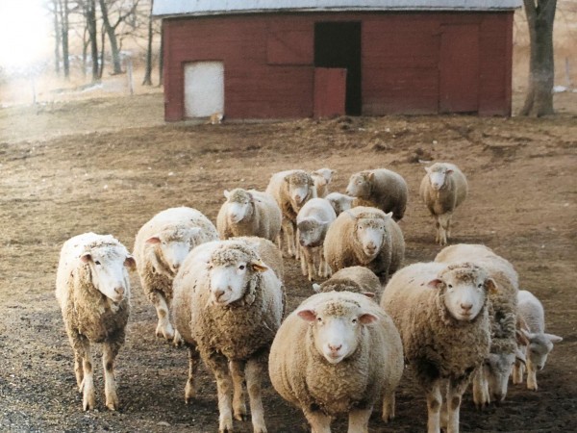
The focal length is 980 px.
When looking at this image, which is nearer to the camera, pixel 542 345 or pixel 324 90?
pixel 542 345

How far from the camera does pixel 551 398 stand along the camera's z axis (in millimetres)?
9055

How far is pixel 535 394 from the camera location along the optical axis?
30.4ft

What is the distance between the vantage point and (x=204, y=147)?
24281mm

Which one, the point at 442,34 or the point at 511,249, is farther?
the point at 442,34

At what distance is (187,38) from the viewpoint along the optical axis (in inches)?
1095

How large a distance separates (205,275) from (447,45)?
19.9m

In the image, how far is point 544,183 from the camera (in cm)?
2003

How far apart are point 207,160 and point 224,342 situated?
602 inches

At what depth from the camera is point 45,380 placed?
9328 millimetres

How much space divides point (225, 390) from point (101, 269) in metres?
1.55

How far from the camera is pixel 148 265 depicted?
10.8 m

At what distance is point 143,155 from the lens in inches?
945

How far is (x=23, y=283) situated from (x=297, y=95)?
578 inches

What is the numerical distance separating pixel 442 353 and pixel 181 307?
2434 millimetres

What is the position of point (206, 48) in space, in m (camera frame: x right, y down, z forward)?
(-2.31, -4.71, 27.58)

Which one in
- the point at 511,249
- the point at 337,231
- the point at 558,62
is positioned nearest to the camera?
the point at 337,231

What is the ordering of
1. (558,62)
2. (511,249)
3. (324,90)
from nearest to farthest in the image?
(511,249), (324,90), (558,62)

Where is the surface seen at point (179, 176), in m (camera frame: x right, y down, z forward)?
(-2.45, -0.90, 22.05)

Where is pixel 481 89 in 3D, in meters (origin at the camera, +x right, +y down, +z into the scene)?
(5.35, -3.51, 27.28)

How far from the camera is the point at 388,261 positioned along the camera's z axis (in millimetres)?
11430

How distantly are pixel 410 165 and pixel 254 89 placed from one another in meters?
7.24

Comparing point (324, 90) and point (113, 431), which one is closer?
point (113, 431)
